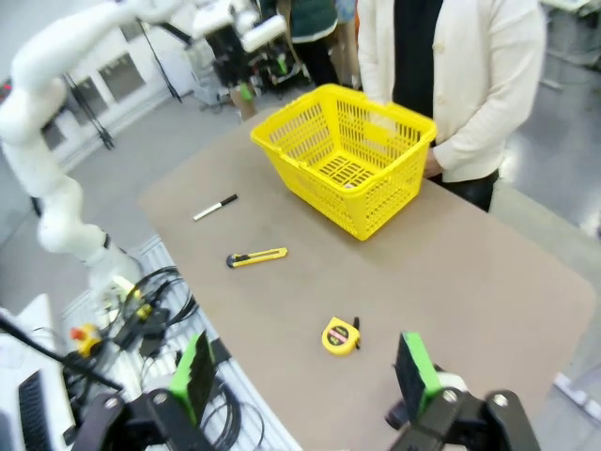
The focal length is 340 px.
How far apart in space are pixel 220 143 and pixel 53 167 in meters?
0.583

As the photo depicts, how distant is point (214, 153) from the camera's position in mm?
1102

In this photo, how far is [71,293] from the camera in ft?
7.099

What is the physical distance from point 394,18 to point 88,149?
165.76 inches

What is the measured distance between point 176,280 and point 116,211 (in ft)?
6.882

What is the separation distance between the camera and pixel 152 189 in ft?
3.529

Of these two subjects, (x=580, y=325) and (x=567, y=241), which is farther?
(x=567, y=241)

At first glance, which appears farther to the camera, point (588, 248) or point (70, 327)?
point (588, 248)

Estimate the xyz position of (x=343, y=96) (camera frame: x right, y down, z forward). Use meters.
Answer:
(0.102, -0.333, 0.775)

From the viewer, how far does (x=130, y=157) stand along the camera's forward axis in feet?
10.613

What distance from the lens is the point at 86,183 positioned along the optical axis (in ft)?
10.518

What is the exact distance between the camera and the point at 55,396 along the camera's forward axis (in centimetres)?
73.2

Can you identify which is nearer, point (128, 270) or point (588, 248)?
point (128, 270)

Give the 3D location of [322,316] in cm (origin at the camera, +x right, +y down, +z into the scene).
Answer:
(4.1, 15.5, 63.4)

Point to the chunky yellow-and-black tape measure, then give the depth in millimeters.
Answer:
(340, 336), 574 millimeters

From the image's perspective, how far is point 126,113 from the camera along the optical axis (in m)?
3.775

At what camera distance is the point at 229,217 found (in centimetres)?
87.6

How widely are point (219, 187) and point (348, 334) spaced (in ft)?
1.980
